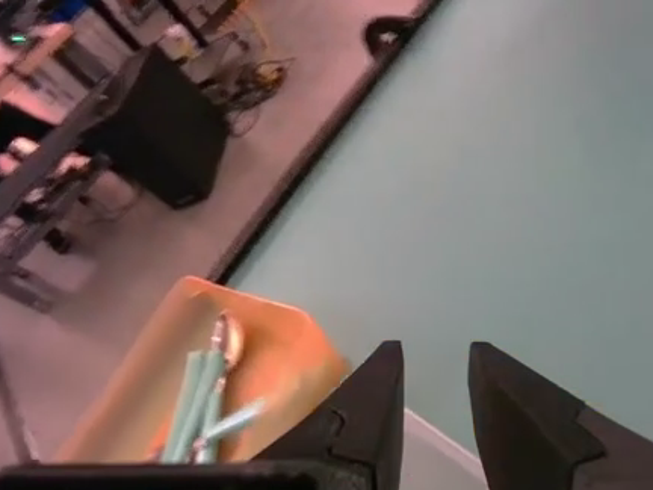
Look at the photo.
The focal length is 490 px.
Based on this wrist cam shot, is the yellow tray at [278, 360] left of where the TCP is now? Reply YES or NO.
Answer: YES
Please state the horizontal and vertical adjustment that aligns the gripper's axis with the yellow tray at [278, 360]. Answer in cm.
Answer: 11.1 cm left and 16.1 cm down
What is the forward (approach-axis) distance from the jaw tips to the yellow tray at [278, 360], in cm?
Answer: roughly 28.3 cm
